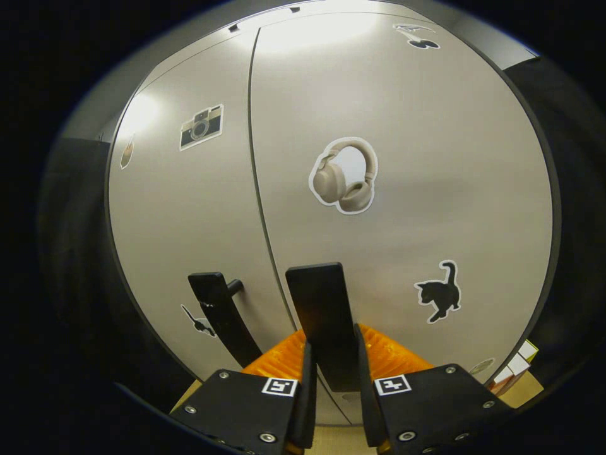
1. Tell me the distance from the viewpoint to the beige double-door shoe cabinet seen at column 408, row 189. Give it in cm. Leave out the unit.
11.3
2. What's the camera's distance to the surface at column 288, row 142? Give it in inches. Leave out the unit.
5.0
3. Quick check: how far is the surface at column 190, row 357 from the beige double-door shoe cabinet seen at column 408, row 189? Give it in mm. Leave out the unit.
340
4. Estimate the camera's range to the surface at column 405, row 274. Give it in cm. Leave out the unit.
12.1
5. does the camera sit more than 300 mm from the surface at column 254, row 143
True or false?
False
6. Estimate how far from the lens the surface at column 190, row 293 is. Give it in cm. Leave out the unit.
16.6
